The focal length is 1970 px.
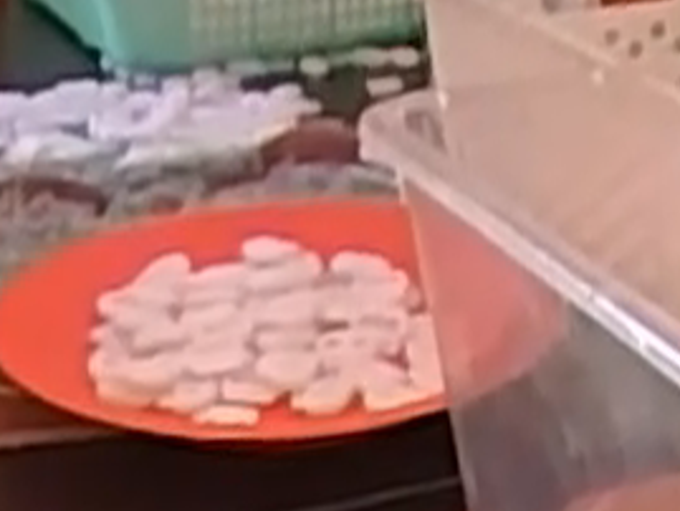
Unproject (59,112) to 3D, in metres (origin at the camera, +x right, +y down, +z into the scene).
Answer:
(-0.143, -0.073, 1.030)

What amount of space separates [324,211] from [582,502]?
0.257 metres

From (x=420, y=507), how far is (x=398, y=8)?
584mm

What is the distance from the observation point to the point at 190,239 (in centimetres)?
74.5

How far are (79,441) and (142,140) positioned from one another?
334 millimetres

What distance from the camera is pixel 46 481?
643mm

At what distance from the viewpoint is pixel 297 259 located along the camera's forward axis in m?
0.733

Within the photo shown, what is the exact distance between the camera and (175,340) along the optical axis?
0.689 meters

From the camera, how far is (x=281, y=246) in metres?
0.733

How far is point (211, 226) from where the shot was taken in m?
0.744

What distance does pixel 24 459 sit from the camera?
647mm

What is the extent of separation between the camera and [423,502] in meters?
0.608

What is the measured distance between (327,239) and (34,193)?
6.34 inches

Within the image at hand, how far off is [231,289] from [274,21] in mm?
556

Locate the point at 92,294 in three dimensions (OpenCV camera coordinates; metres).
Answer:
(-0.090, 0.015, 0.733)

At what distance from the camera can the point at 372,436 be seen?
618 millimetres

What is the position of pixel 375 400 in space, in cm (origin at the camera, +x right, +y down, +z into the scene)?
(1.2, 4.8, 65.8)

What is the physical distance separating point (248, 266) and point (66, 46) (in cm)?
43.1
